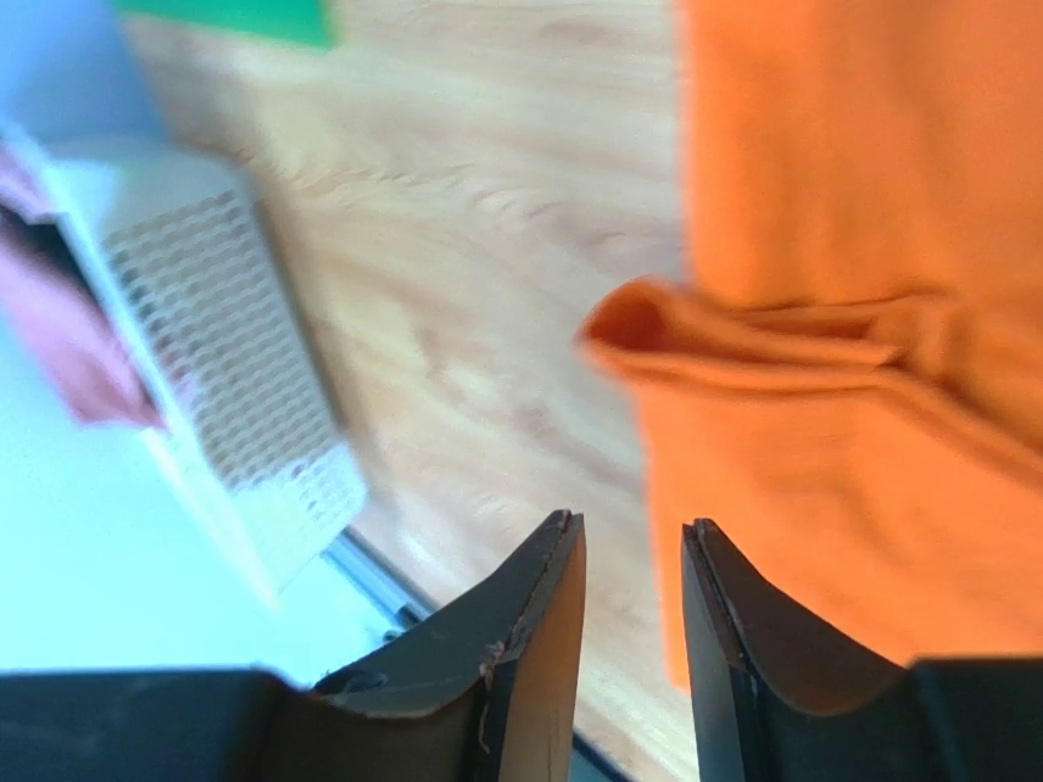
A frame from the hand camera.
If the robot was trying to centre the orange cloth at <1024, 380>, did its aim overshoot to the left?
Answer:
yes
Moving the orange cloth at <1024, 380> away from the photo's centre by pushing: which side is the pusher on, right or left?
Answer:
left
